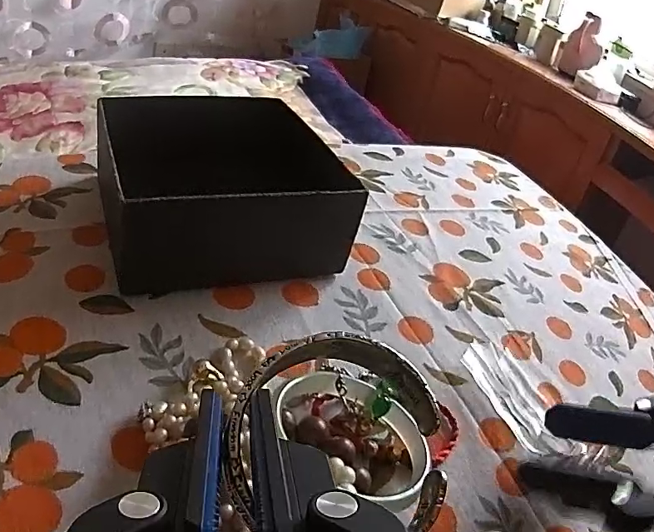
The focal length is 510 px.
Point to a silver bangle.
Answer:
(350,349)

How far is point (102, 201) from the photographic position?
0.931 ft

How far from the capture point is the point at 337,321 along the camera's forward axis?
0.268 meters

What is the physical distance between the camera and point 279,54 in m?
2.209

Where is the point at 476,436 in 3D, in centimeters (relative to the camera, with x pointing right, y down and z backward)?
(7.4, 8.0, -23.0)

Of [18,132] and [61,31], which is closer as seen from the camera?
[18,132]

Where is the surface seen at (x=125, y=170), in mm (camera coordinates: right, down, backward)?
(-128, -63, -308)

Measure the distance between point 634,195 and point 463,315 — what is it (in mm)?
1174

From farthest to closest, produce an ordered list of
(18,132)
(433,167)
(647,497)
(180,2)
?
(180,2), (18,132), (433,167), (647,497)

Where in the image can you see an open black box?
(225, 191)

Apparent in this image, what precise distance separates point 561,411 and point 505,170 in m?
0.352

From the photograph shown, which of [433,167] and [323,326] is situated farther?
[433,167]

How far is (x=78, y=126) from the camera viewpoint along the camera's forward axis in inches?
36.15

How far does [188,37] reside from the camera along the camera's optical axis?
6.500 ft

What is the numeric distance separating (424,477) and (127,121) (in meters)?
0.264

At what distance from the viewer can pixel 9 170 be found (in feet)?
0.983

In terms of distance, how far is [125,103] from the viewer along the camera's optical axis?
293 mm

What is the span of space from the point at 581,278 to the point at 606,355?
0.087 meters

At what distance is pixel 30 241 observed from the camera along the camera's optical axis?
253 mm
